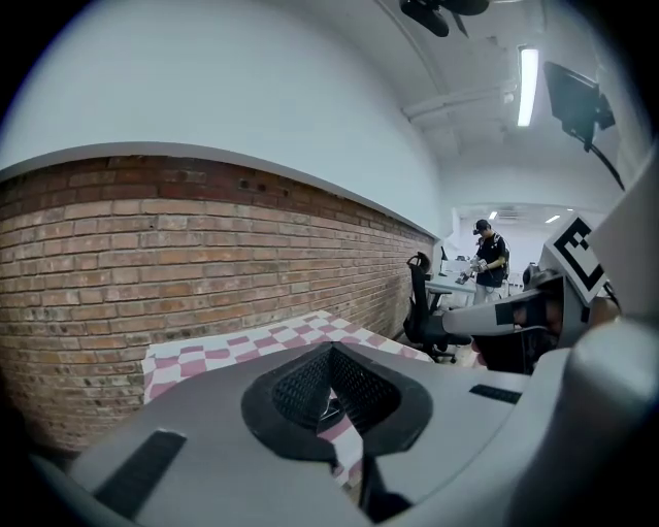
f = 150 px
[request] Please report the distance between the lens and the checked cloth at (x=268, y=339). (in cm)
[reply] 54.9 cm
